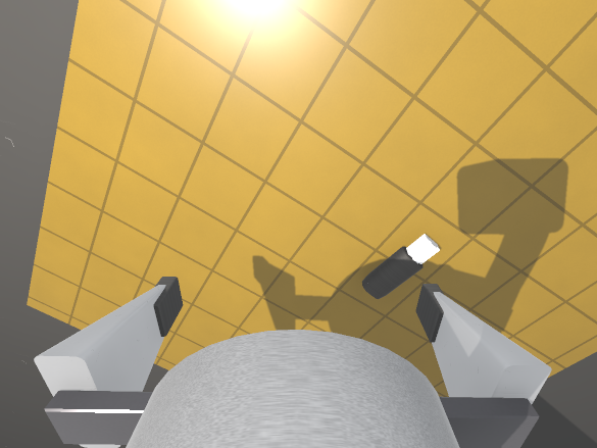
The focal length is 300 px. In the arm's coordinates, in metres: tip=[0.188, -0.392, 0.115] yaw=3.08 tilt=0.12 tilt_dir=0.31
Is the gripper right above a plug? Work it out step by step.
Plug: pixel (399, 266)
Going straight down, the gripper lands at: (314, 225)
Error right in the picture ~ 0.055 m
Error up in the picture ~ -0.017 m
Picture right, in the arm's axes = (cos(yaw), sin(yaw)) = (cos(3.08), sin(3.08)) = (-0.998, 0.062)
Picture up, in the arm's axes = (-sin(yaw), cos(yaw)) = (-0.062, -0.998)
Move = error right * picture right + error up * picture up = 0.055 * (-0.998, 0.062) + (-0.017) * (-0.062, -0.998) = (-0.054, 0.020) m
New position = tip + move = (0.188, -0.392) + (-0.054, 0.020) = (0.134, -0.372) m
Length of the move = sqrt((-0.054)**2 + 0.020**2) = 0.058 m
Lined up (within 0.02 m)? 0.058 >= 0.02, so no
